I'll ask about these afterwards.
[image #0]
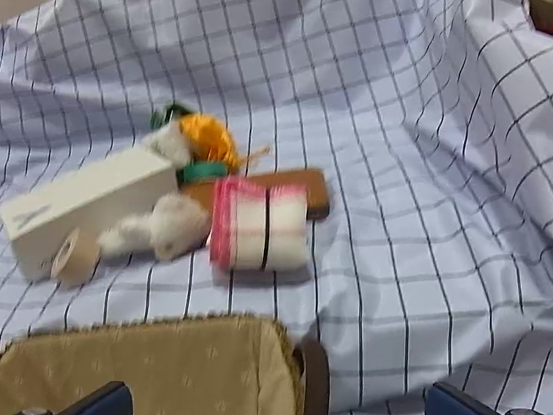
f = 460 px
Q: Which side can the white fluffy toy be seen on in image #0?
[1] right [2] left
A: [2]
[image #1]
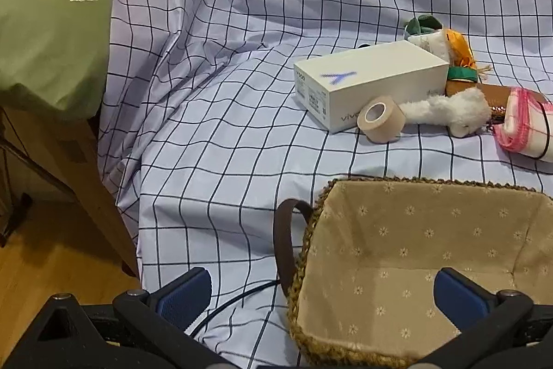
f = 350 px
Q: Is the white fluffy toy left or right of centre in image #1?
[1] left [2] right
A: [2]
